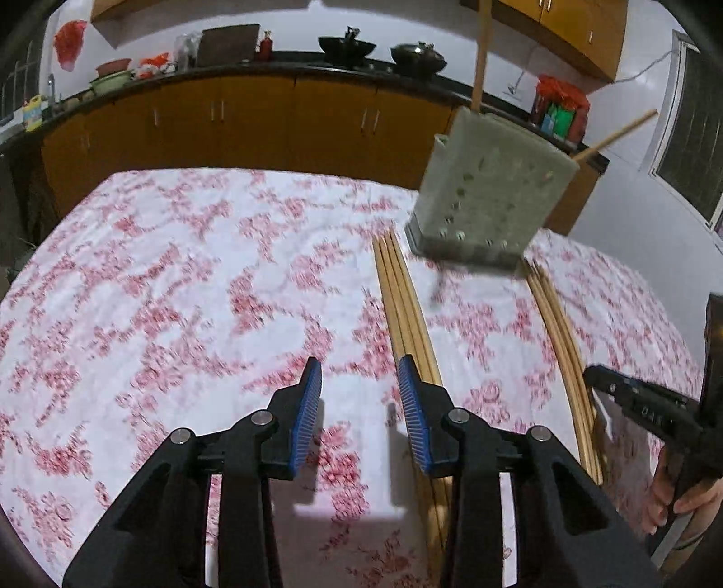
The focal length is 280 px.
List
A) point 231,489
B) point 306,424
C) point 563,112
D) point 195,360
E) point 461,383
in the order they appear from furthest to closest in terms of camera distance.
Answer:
point 563,112
point 461,383
point 195,360
point 306,424
point 231,489

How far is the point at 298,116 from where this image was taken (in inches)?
43.98

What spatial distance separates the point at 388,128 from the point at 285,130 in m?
0.505

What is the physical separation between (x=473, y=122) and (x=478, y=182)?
54 millimetres

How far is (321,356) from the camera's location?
0.555 feet

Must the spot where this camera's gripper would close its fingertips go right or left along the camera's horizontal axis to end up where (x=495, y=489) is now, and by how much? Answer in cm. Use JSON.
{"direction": "right", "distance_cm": 3.2}

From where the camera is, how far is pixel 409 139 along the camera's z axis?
4.009 feet

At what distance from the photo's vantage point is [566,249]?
382 millimetres

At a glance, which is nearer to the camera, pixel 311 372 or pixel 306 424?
pixel 306 424

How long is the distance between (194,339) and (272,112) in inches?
52.36

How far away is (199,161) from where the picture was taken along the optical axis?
1221 mm

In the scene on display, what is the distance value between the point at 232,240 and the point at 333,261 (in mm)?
94

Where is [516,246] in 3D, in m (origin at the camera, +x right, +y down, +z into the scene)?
(0.165, -0.050, 0.259)

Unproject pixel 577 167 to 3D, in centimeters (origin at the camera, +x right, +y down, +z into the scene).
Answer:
(20.2, -11.7, 18.1)

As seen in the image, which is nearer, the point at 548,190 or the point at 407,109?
the point at 548,190

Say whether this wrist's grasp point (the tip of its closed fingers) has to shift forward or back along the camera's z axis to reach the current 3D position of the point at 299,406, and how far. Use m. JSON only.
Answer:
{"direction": "back", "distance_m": 0.044}

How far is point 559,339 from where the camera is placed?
0.709ft

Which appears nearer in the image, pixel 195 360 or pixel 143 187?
pixel 195 360

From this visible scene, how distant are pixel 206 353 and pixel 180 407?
4.0 cm

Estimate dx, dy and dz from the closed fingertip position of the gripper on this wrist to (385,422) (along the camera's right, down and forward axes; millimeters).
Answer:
(14, 38, 16)

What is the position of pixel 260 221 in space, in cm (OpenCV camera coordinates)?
(-9.7, -7.0, 25.4)

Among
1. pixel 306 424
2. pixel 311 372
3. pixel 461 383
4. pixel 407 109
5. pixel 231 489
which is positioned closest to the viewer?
pixel 231 489

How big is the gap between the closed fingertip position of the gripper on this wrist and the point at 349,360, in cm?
4.2

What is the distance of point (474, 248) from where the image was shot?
26.0 cm

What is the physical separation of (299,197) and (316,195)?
0.020 m

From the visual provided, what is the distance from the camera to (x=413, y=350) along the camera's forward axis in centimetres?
18.0

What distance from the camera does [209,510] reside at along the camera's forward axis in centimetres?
9.0
